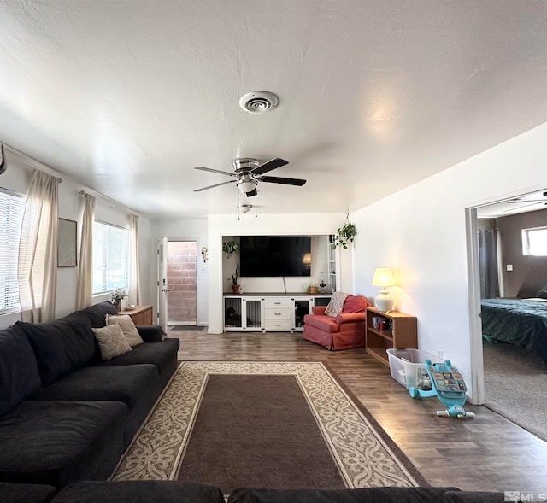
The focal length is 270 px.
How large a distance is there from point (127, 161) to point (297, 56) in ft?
6.86

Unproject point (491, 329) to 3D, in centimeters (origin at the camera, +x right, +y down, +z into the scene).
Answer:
(371, 132, 459)

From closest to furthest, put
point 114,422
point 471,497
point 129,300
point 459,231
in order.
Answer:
point 471,497
point 114,422
point 459,231
point 129,300

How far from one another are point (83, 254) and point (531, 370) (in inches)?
242

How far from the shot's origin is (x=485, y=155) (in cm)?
255

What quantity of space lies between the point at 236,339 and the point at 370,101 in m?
4.60

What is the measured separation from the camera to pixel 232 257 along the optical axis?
6.45 m

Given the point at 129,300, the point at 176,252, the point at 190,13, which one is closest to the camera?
the point at 190,13

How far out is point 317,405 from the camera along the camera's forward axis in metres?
2.77

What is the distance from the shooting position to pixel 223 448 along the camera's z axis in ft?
6.91

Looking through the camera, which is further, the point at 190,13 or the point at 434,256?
the point at 434,256

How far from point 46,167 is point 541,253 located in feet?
27.5

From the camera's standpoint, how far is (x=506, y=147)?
234 cm

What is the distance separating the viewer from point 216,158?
263 centimetres

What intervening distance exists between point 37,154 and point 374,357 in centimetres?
488

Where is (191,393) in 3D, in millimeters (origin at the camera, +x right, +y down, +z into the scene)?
(-905, 1574, 2992)

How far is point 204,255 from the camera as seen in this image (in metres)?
6.40

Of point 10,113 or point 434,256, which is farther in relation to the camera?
point 434,256

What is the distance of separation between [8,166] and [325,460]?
3.76 meters

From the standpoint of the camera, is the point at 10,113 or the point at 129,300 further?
the point at 129,300

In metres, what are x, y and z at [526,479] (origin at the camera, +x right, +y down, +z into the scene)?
(1.67, 1.51, 1.79)

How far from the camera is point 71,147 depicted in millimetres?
2393

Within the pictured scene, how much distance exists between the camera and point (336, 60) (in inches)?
53.8
